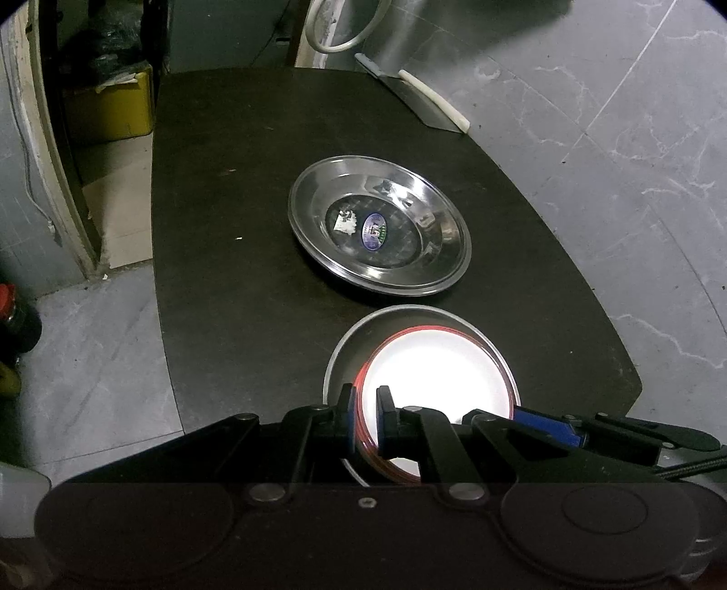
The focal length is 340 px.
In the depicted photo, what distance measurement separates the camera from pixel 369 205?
1.035 ft

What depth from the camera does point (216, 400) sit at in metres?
0.20

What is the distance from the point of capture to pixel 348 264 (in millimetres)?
249

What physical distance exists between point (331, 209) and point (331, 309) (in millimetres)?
99

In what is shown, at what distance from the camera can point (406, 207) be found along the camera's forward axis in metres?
0.33

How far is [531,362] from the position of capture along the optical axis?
0.29 meters

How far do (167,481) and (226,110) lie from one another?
44.6cm

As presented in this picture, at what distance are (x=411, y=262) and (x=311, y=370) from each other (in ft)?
0.43

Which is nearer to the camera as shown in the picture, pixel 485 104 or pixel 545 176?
pixel 545 176

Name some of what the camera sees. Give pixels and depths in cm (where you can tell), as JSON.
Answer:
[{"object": "red-capped bottle", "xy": [14, 312]}, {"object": "steel bowl", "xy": [345, 344]}, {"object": "yellow box", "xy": [108, 108], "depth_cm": 102.4}, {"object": "wide steel plate", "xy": [435, 253], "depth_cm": 29.8}, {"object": "white handle", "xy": [438, 100], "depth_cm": 52.7}, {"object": "black table", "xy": [226, 226], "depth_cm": 26.7}]

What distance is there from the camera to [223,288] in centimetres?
23.8

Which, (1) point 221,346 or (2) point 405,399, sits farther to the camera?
(1) point 221,346

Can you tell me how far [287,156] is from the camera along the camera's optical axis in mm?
336

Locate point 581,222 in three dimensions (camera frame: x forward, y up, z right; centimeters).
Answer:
(38.6, 12.2, 29.5)

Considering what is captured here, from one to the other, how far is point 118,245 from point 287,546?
134.2 cm

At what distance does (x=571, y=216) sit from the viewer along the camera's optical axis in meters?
0.40

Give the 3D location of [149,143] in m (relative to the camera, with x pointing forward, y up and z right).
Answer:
(1.279, 0.838, -1.081)

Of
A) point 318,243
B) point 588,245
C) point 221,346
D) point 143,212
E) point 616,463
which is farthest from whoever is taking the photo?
point 143,212
